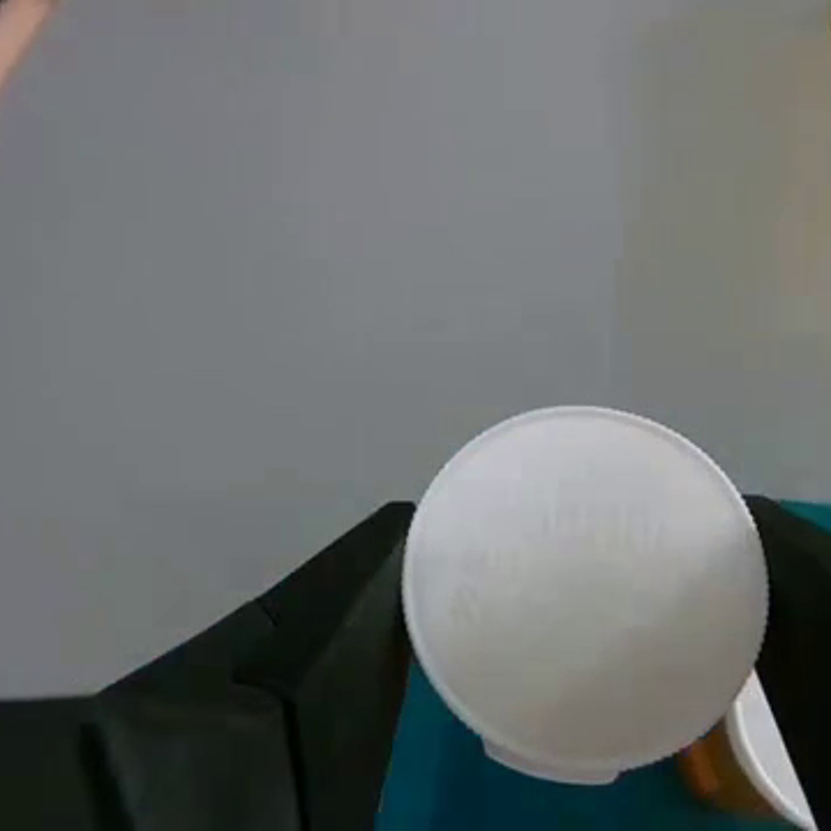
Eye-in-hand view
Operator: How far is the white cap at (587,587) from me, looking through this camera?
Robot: Approximately 9.2cm
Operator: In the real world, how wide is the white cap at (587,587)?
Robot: Approximately 4.4cm
